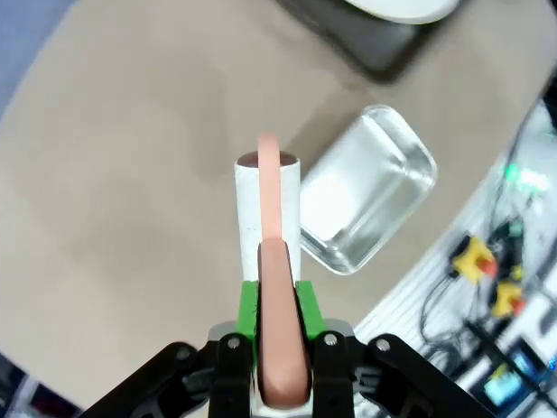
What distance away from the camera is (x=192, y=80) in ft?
1.141

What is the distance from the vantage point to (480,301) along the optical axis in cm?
73.1

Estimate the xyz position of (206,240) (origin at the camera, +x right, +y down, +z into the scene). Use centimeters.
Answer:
(-9.1, 4.0, 40.5)

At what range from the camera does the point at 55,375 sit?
1.391 ft

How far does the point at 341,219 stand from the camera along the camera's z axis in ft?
1.404

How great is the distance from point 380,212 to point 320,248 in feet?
0.303

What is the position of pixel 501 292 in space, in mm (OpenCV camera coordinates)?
(579, 212, 694)

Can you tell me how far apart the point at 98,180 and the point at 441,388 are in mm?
398

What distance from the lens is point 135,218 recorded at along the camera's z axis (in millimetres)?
381

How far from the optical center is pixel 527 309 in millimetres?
745

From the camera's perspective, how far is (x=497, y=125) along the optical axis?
0.433 m

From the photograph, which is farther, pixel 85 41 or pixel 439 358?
pixel 439 358

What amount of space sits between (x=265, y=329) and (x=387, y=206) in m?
0.335

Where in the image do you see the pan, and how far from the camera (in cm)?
(366,199), 42.6 cm

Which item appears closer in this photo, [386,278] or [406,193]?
[406,193]

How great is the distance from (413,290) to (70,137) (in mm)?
696

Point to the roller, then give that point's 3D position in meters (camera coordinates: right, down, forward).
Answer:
(268, 209), at (-0.005, 0.000, 0.179)

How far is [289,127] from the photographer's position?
0.383 meters

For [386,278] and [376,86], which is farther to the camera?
[386,278]
